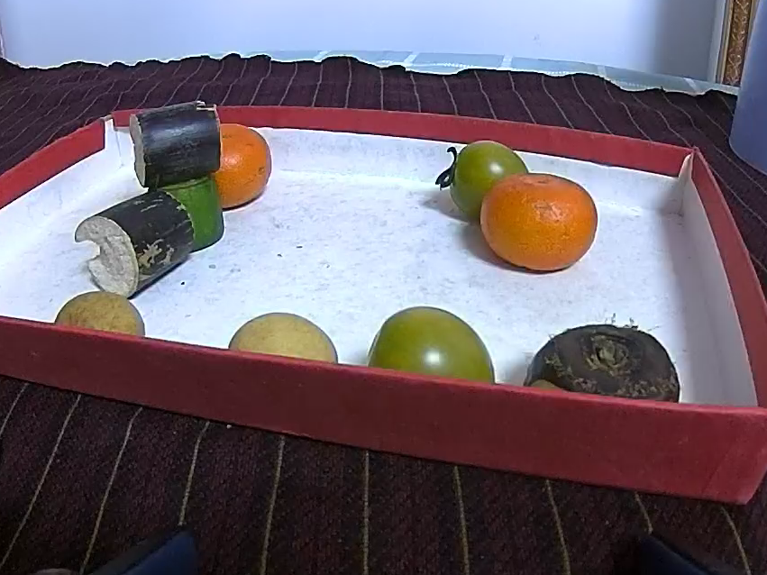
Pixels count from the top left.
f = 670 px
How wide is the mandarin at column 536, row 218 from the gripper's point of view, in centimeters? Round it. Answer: 4
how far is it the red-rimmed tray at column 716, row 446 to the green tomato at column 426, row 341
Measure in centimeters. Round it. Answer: 8
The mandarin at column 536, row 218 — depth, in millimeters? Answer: 238
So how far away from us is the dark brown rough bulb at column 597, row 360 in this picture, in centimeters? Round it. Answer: 18
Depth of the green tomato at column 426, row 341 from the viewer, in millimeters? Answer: 170
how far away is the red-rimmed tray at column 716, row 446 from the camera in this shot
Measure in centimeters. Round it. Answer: 15
